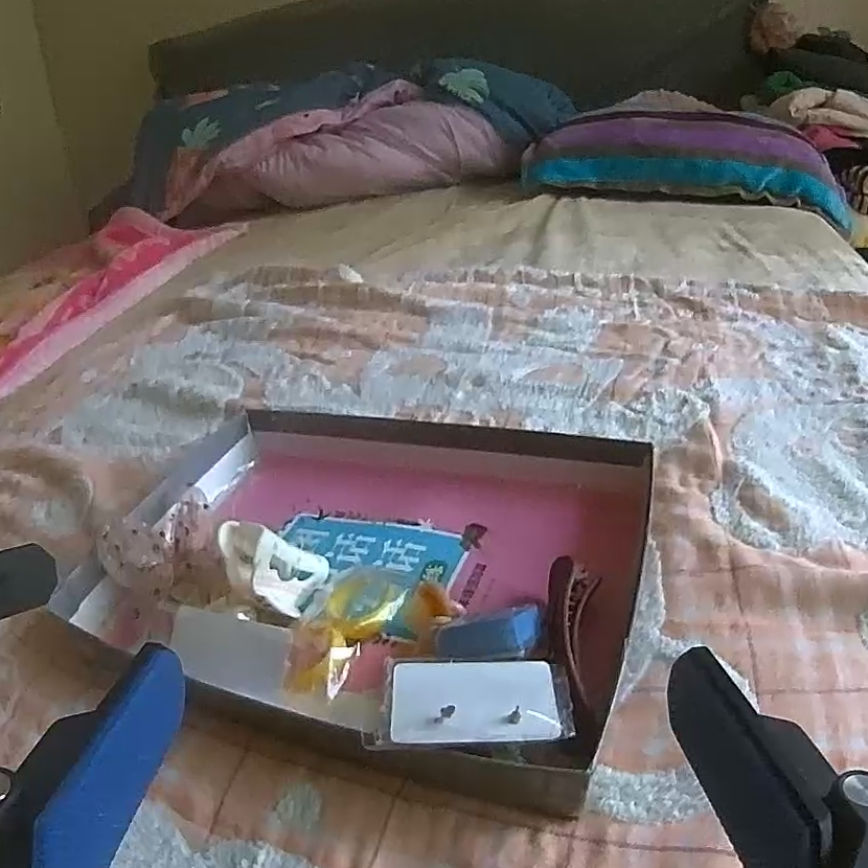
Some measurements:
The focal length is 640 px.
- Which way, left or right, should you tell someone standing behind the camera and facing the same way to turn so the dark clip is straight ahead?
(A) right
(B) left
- A
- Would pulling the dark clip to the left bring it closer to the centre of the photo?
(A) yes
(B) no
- A
